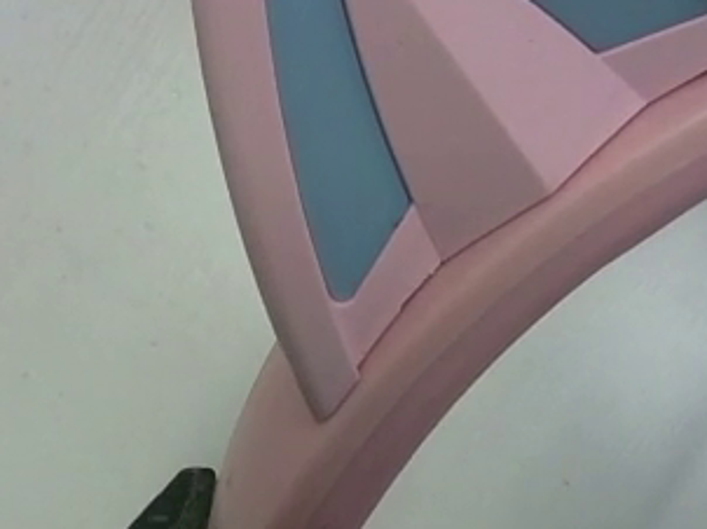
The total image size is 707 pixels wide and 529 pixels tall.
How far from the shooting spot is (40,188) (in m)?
0.389

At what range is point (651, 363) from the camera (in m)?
0.404

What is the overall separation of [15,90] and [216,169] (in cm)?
9.2

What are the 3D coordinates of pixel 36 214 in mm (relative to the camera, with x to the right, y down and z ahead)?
(-135, -21, 388)

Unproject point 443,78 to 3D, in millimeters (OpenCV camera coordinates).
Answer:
(8, -17, 87)

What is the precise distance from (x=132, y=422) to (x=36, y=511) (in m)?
0.057

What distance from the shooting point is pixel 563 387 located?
400mm

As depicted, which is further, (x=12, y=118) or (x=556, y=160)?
(x=12, y=118)

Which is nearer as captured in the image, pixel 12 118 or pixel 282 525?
pixel 282 525

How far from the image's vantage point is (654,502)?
1.309 ft

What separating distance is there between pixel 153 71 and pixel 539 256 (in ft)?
1.112

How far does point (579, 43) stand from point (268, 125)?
0.029 metres

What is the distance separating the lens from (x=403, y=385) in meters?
0.087

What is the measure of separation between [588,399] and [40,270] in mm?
242

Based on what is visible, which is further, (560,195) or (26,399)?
(26,399)

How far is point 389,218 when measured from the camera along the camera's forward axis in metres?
0.089

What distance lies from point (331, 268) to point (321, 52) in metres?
0.020

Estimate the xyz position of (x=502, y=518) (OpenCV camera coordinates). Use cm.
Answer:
(6.5, 11.0, 39.3)

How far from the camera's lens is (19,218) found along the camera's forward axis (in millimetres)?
387

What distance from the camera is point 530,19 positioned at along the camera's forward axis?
88mm

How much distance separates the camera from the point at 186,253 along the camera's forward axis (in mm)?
392
